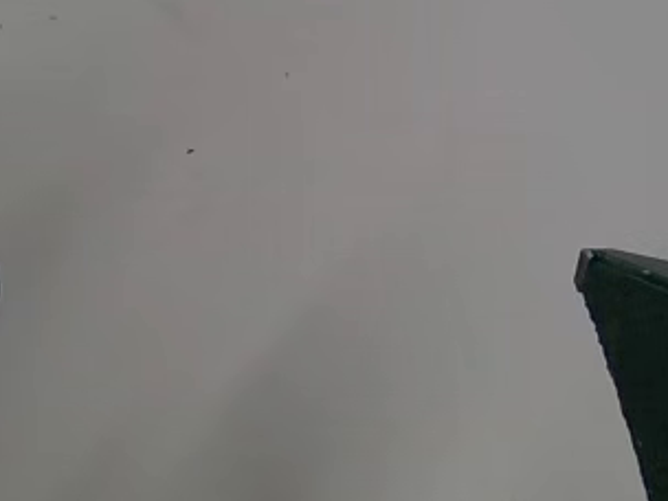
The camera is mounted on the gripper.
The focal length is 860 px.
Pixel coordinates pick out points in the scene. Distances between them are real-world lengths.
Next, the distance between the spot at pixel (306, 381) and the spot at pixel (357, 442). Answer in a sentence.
The straight-line distance between the spot at pixel (306, 381) and the spot at pixel (357, 442) is 14 millimeters.
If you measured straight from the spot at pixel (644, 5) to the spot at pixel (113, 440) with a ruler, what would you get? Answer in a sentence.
The straight-line distance between the spot at pixel (644, 5) and the spot at pixel (113, 440) is 216 millimeters.
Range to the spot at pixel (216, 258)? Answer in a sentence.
The camera depth at the spot at pixel (216, 258) is 164 millimeters.
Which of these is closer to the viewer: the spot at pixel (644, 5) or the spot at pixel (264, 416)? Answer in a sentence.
Of the spot at pixel (264, 416) and the spot at pixel (644, 5), the one nearer the lens is the spot at pixel (264, 416).
